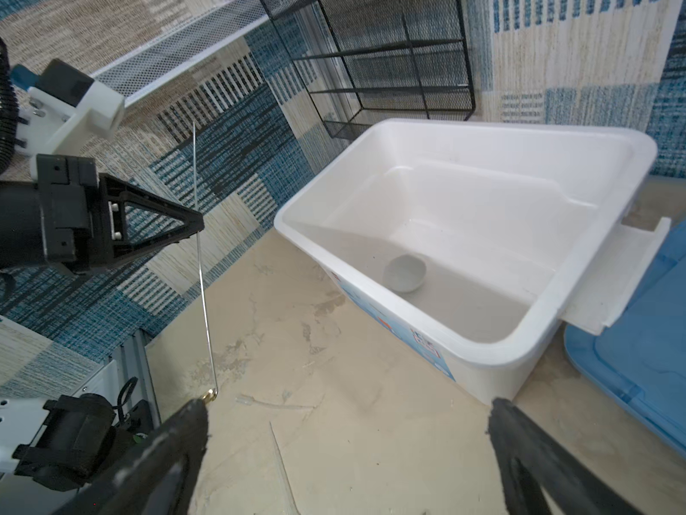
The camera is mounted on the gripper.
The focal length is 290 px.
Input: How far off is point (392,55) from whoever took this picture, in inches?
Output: 23.2 in
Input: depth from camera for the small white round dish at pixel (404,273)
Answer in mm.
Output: 437 mm
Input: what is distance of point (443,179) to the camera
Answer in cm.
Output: 41.2 cm
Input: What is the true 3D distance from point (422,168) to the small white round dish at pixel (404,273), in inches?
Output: 5.9 in
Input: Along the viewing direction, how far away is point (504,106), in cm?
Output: 50.6 cm
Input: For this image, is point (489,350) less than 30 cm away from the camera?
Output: Yes
